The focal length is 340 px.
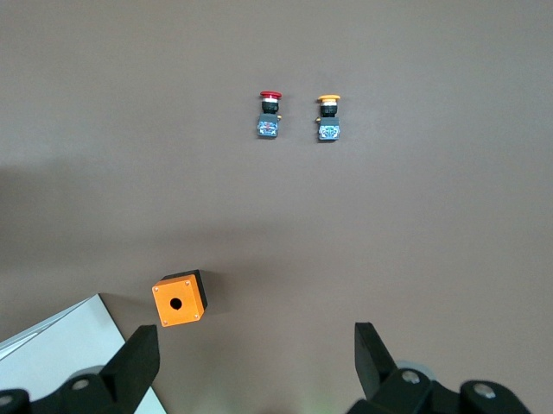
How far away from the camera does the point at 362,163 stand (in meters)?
0.62

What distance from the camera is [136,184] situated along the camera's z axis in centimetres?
63.4

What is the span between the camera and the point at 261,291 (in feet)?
2.15

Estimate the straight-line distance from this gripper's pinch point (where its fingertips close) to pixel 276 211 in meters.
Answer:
0.47

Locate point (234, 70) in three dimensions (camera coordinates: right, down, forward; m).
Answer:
(-0.079, -0.250, 0.601)

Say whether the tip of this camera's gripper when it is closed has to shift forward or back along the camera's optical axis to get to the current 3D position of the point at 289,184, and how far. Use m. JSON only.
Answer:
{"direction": "forward", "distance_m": 0.463}

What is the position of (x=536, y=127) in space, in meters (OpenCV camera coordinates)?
(0.467, -0.148, 0.600)

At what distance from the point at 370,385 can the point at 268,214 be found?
0.51 meters

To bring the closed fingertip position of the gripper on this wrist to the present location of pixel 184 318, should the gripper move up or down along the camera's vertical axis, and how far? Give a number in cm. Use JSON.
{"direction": "down", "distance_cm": 13.9}

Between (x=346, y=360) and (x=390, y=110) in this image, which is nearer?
(x=390, y=110)

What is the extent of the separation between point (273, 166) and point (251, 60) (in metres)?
0.19

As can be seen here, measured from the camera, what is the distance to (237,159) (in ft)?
2.04

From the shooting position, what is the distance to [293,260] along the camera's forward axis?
25.43 inches

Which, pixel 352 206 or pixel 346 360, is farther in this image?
pixel 346 360

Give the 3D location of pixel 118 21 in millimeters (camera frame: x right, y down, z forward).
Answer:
(-287, -336, 596)

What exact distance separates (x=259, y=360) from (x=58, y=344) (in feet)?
1.17

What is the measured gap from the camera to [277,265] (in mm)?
648

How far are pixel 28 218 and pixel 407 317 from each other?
0.77m

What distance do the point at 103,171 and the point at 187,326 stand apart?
1.132ft

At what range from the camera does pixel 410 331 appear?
0.66m

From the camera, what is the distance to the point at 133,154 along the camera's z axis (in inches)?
24.68

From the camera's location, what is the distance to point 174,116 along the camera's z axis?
61.6cm

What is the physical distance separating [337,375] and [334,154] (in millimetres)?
444

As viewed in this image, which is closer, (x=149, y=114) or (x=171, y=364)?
(x=149, y=114)

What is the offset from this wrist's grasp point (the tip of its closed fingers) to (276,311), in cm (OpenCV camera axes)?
(0.6, 14.5, 49.7)
